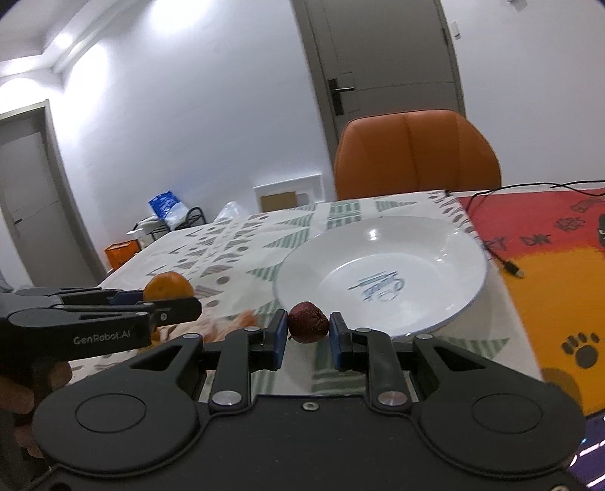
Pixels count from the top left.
Need to know the nearer one: the spot at (388, 283) or the spot at (162, 303).
the spot at (162, 303)

Need to know the nearer one: the spot at (339, 343) or the spot at (247, 255).
the spot at (339, 343)

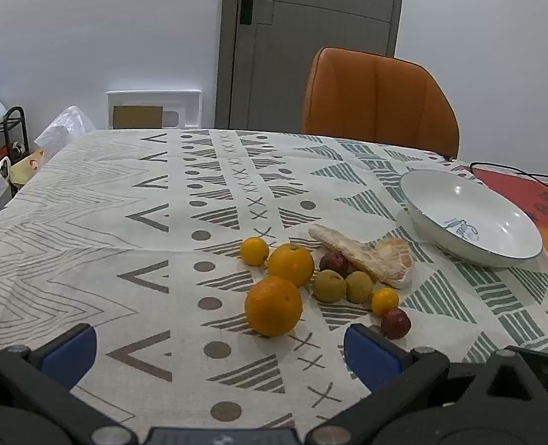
Need to know the nearer one: the spot at (106, 218) or the spot at (362, 345).
the spot at (362, 345)

Need to know the nearer one: the spot at (144, 403) or the spot at (233, 37).
the spot at (144, 403)

